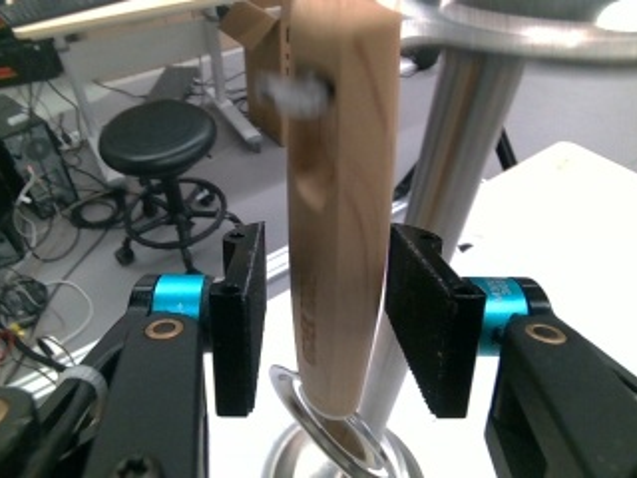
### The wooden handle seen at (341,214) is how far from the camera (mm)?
88 mm

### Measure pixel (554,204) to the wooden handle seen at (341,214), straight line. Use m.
0.657 m

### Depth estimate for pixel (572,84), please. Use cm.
234.7 cm

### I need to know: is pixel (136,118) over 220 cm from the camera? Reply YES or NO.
NO

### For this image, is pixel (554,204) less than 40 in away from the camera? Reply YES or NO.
YES

